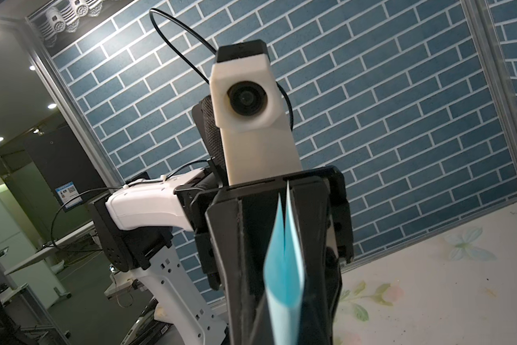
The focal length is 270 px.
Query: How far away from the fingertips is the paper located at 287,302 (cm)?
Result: approx. 1.2 cm
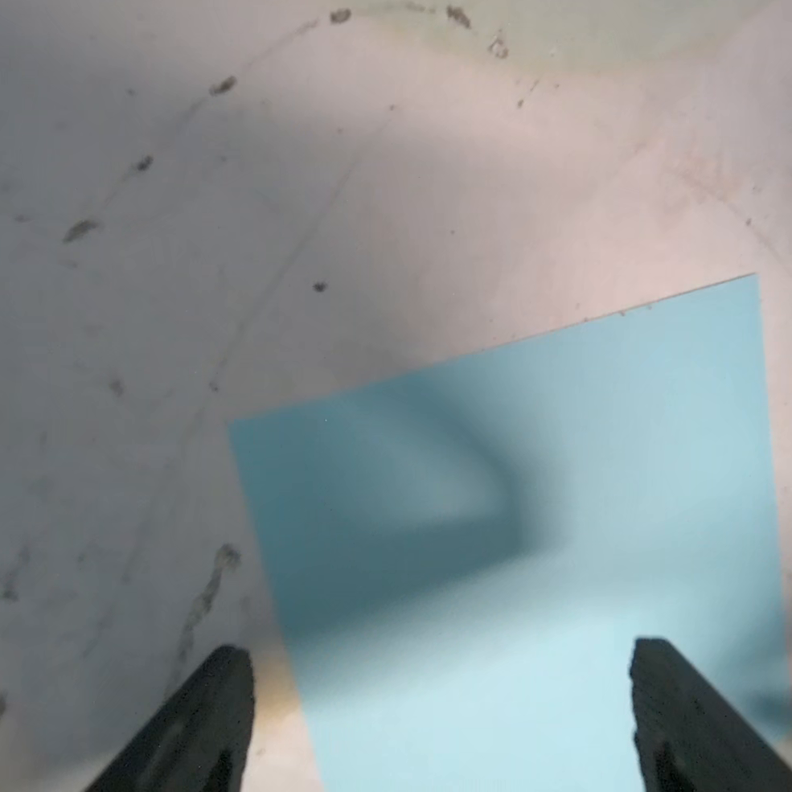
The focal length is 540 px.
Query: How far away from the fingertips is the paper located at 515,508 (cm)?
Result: approx. 2.9 cm
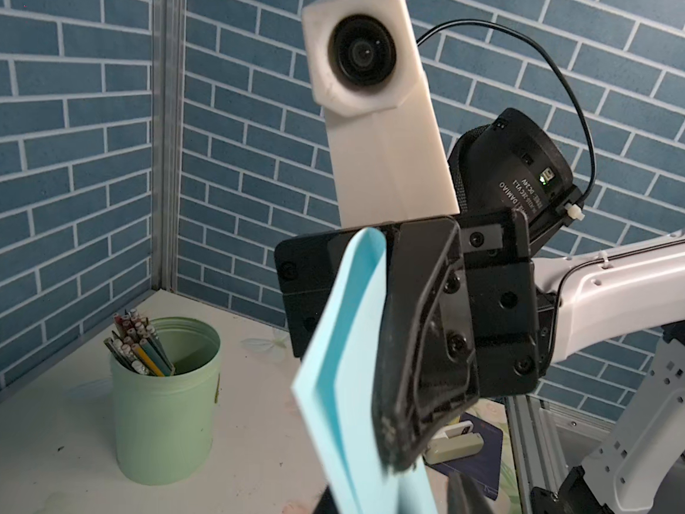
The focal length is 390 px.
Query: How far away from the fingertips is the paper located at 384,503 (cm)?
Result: approx. 2.1 cm
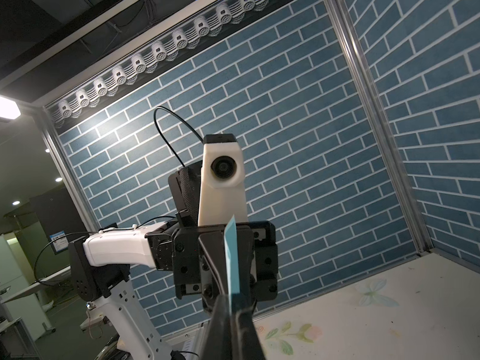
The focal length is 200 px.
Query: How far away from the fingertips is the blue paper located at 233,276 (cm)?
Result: approx. 1.3 cm
